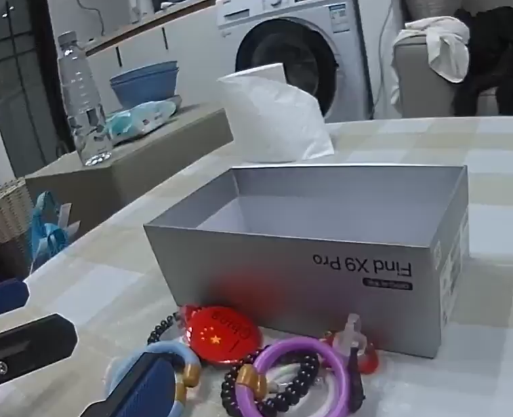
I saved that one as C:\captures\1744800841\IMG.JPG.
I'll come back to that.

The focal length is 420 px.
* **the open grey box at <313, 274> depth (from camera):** 196 millimeters
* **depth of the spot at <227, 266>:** 233 millimeters
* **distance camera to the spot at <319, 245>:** 186 millimeters
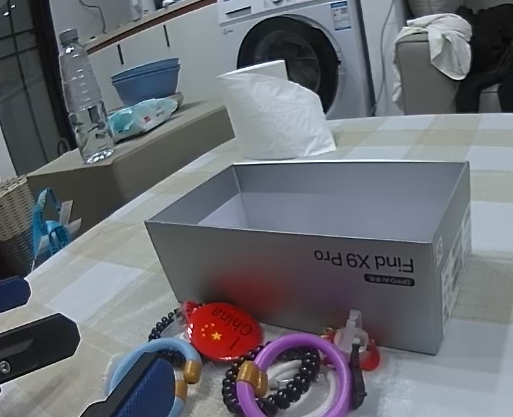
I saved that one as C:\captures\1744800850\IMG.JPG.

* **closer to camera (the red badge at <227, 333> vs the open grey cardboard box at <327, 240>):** The open grey cardboard box
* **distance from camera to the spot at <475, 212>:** 288 millimeters
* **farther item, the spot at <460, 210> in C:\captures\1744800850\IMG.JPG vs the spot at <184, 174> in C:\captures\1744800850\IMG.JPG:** The spot at <184, 174> in C:\captures\1744800850\IMG.JPG
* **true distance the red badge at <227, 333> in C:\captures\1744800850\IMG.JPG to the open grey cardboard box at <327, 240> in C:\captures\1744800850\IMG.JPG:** 82 millimeters
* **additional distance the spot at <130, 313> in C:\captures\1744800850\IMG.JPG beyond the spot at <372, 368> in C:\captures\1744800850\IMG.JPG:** 106 millimeters
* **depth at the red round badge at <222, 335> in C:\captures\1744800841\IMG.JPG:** 222 millimeters
